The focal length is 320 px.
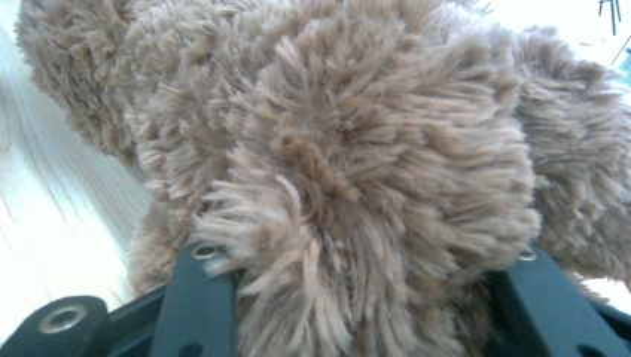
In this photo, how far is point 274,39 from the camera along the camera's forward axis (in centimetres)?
7.6

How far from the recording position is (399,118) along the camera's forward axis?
66mm

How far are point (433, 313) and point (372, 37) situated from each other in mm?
59

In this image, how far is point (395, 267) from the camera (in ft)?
0.21

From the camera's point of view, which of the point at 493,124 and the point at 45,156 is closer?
the point at 493,124

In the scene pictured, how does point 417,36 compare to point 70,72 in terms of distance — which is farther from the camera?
point 70,72

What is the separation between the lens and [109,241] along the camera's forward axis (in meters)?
0.16

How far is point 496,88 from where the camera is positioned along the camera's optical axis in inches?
2.72

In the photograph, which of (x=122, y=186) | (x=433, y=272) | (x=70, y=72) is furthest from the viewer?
(x=122, y=186)

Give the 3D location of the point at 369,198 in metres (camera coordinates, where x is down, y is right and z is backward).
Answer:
(0.004, 0.011, -0.066)

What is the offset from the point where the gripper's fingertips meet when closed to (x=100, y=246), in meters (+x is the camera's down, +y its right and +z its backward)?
(0.026, -0.111, -0.041)

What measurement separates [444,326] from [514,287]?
0.049ft

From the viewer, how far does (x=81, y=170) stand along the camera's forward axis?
0.614 feet

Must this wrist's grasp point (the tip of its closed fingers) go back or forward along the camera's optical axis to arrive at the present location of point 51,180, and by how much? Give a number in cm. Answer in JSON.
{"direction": "forward", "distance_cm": 6.6}

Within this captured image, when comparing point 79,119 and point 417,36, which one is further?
point 79,119

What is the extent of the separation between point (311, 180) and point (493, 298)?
4.4 cm

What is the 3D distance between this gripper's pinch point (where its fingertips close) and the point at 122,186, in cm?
13.7

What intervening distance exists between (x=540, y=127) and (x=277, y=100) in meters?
0.06

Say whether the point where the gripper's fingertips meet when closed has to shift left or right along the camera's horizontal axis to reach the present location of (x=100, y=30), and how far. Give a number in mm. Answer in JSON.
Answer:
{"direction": "left", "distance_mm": 84}

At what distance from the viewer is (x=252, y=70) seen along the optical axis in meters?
0.08

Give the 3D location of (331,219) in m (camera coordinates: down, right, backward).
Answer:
(0.009, 0.003, -0.067)

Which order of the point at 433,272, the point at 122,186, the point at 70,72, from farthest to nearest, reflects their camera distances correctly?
the point at 122,186 > the point at 70,72 > the point at 433,272

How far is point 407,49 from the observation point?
7.0 centimetres

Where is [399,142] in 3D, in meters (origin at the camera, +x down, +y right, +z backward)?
(-0.007, 0.017, -0.066)

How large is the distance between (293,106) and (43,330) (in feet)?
0.20

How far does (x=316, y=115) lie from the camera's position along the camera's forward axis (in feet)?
0.23
